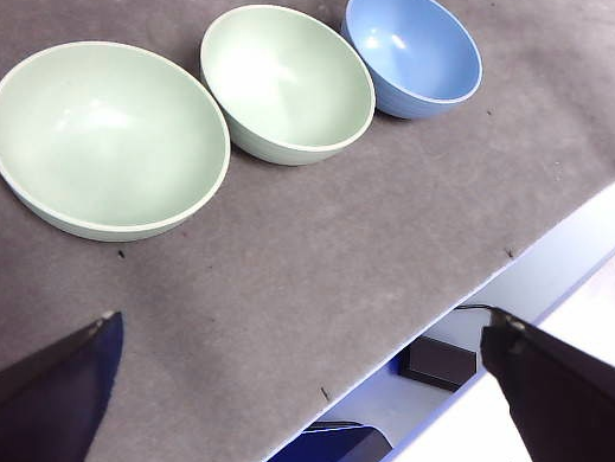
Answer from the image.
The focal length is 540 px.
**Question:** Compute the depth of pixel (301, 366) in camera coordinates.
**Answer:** 355 millimetres.

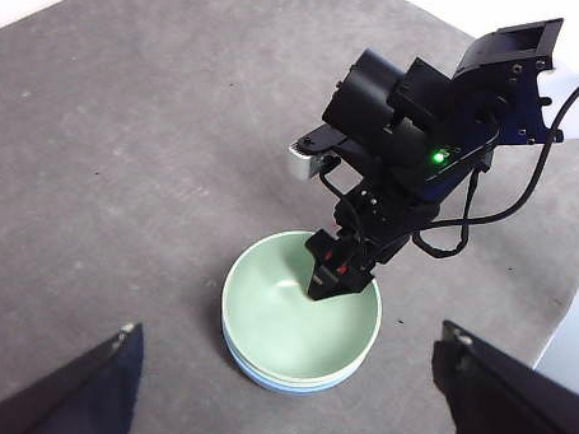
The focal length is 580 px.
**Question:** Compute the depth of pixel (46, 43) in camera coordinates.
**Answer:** 789 millimetres.

